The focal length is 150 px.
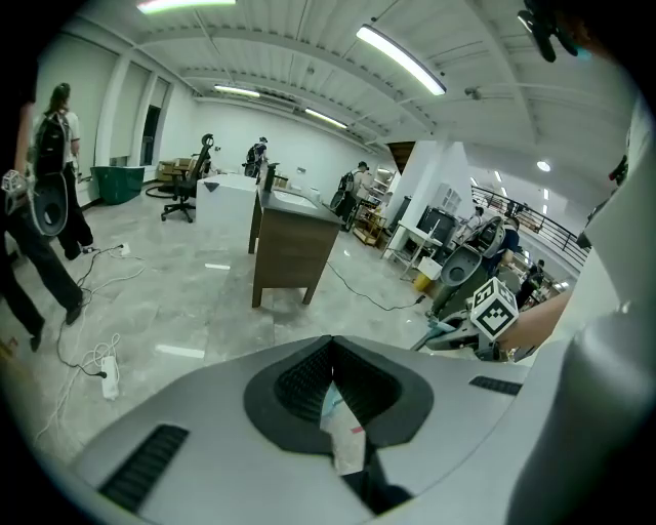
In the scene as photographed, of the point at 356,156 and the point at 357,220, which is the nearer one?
the point at 357,220

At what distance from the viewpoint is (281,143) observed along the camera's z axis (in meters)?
3.90

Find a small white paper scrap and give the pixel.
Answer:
[345,436]

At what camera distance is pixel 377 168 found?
5.20m

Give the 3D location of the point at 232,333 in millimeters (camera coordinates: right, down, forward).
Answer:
(-596, 439, 806)

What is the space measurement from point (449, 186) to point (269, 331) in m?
4.92

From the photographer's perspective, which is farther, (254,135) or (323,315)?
(254,135)

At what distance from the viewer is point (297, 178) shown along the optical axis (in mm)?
4669

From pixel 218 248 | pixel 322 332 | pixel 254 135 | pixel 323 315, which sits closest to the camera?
pixel 322 332

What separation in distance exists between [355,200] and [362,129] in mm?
2608

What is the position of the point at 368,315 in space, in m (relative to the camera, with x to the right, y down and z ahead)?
(0.363, 0.504, 1.398)

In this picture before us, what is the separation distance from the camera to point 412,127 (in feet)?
8.19

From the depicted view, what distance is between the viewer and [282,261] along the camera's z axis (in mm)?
911

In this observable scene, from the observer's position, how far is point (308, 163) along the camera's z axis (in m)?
4.50

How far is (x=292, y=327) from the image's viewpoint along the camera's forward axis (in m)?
1.02

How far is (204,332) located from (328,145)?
18.368ft

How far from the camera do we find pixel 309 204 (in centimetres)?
98.0

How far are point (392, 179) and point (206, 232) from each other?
570.3cm
